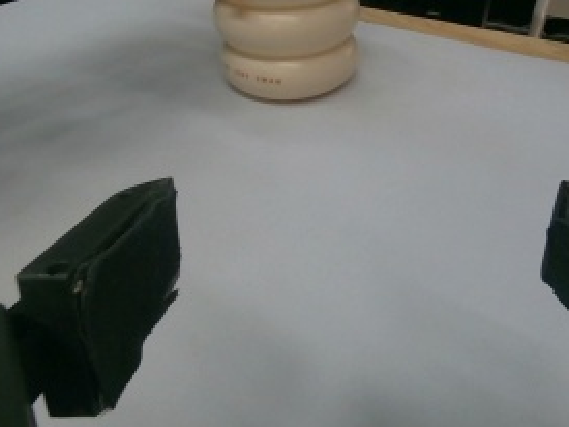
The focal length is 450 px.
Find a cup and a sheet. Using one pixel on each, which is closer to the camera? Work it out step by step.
Cup: at (286, 19), depth ≈ 27.9 cm
Sheet: at (396, 202), depth ≈ 23.4 cm
Depths: 23.4 < 27.9
Closer: sheet
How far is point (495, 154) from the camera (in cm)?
26.6
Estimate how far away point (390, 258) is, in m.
0.205
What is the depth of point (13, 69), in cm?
37.9
